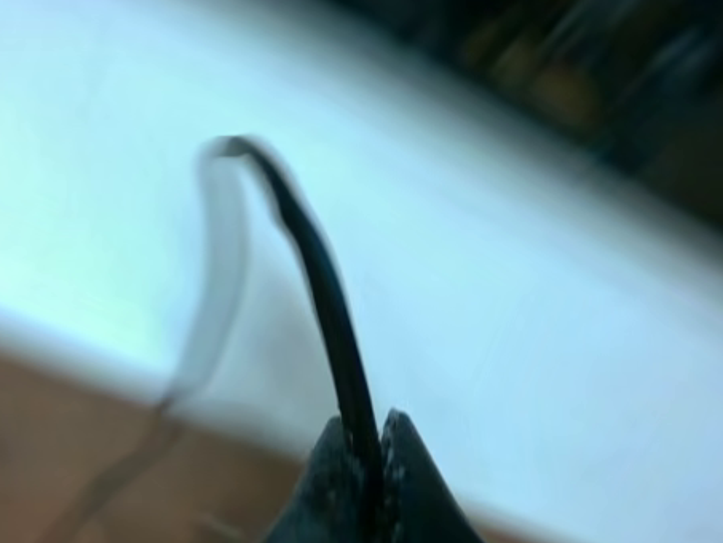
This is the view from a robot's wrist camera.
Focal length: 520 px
Depth check: which is nearer the camera, pixel (436, 235) or pixel (249, 323)? Tell me briefly.
=> It's pixel (436, 235).
Depth check: which is nearer the camera, pixel (259, 313) or pixel (545, 131)? Tell me briefly.
=> It's pixel (545, 131).
Depth check: which is nearer the camera, pixel (680, 291) or pixel (533, 475)? Tell me briefly.
=> It's pixel (680, 291).
Please verify whether the lens is less than 260 mm from pixel (449, 419).
=> no
Please determine how far apart pixel (249, 323) and pixel (449, 419) are. Tell me briefly.
=> I'd say 224 mm.
I want to know how far pixel (680, 291) is from pixel (259, 313). Tell me briefly.
=> Just about 340 mm.
Now find how far pixel (436, 235) is from pixel (533, 475). Tell me briefly.
=> roughly 350 mm
